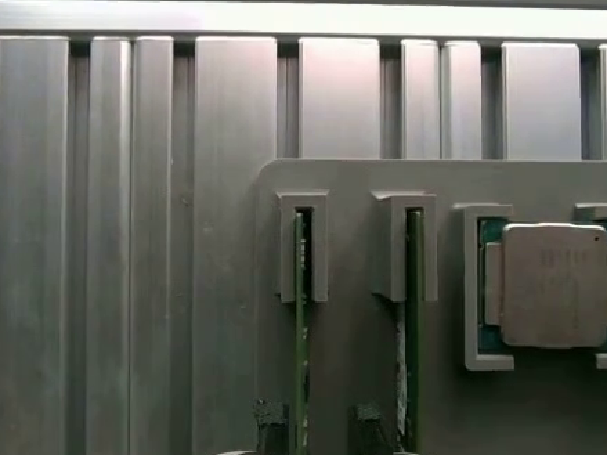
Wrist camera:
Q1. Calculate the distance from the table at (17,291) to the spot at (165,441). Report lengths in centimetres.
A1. 8 centimetres

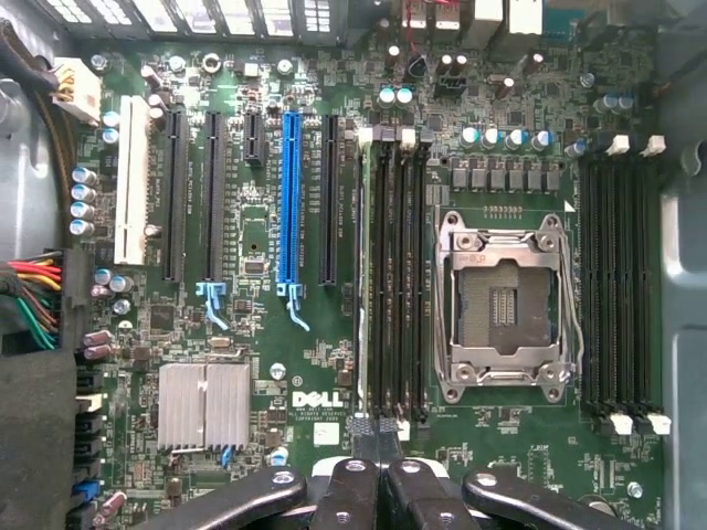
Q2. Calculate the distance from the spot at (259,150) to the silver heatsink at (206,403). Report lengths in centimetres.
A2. 13 centimetres

